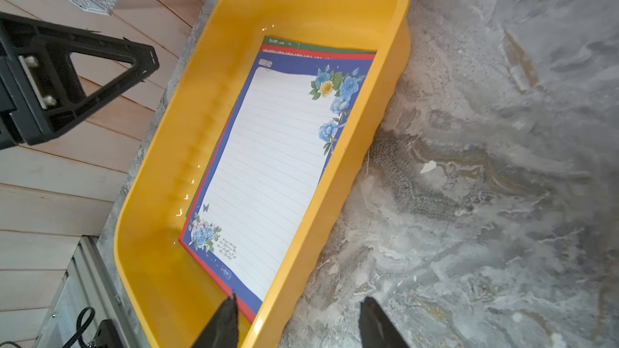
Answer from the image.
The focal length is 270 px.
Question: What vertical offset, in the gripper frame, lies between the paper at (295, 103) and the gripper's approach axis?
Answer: 0.5 cm up

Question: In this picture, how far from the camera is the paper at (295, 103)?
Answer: 30.3 cm

